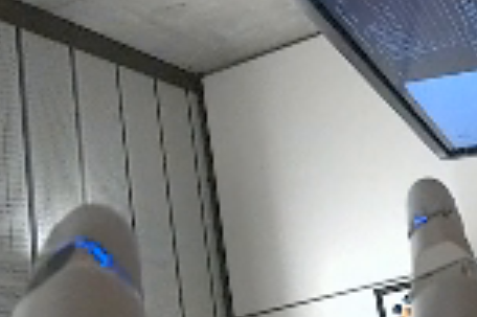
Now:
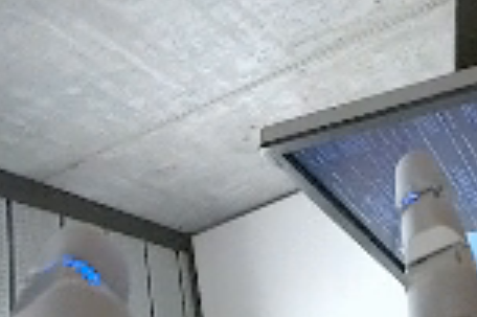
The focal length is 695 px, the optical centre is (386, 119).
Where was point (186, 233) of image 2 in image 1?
[196, 74]
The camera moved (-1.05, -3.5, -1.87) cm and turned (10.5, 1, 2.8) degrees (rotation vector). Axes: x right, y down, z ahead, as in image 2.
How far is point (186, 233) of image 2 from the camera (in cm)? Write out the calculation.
Match in image 1: (196, 74)
Lens distortion: small, but non-square pixels can throw off triangulation
Depth ~ 265.9 cm
